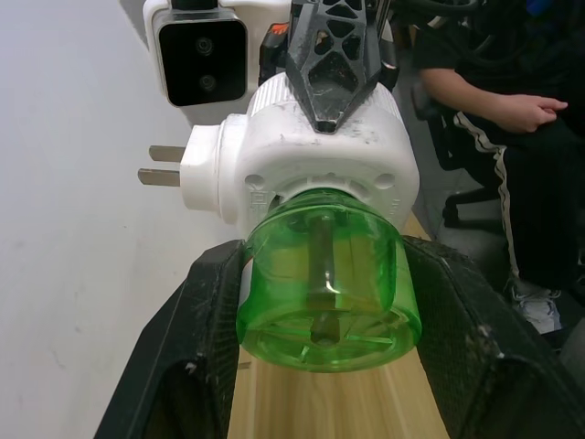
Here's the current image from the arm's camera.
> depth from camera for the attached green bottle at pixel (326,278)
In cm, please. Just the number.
6.9
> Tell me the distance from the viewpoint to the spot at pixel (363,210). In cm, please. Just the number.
8.1
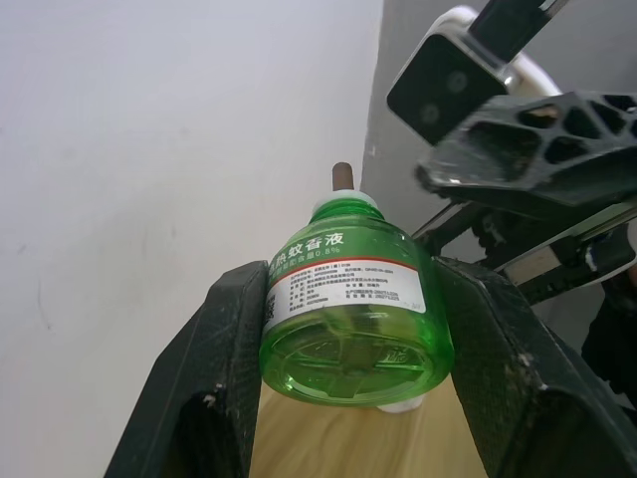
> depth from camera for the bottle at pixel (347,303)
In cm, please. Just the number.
7.3
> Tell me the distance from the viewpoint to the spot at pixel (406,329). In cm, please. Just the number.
7.4
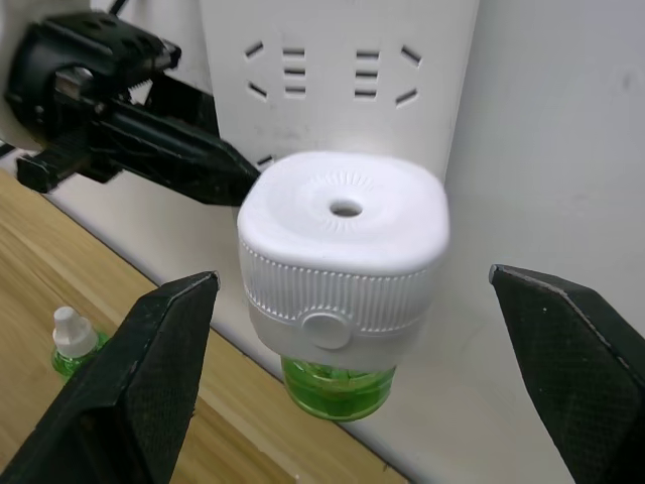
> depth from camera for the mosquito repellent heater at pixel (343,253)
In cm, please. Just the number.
9.4
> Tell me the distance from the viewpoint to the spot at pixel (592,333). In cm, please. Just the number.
6.5
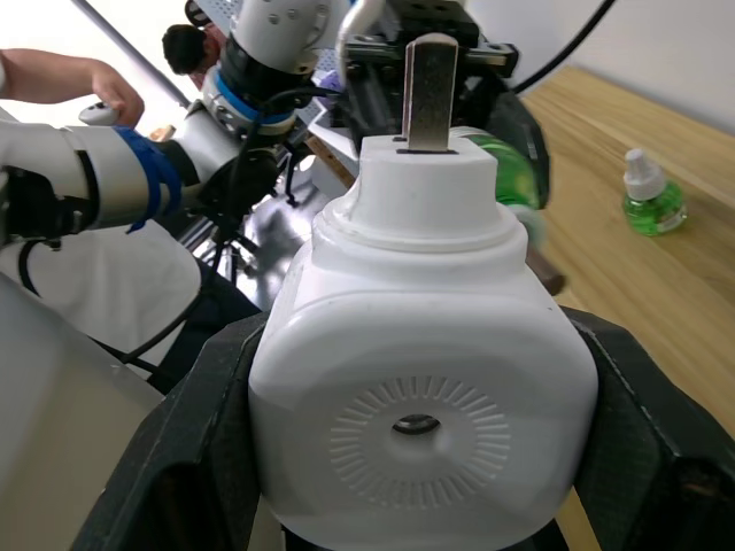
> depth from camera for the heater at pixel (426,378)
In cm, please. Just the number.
6.8
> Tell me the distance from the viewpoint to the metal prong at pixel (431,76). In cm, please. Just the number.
7.0
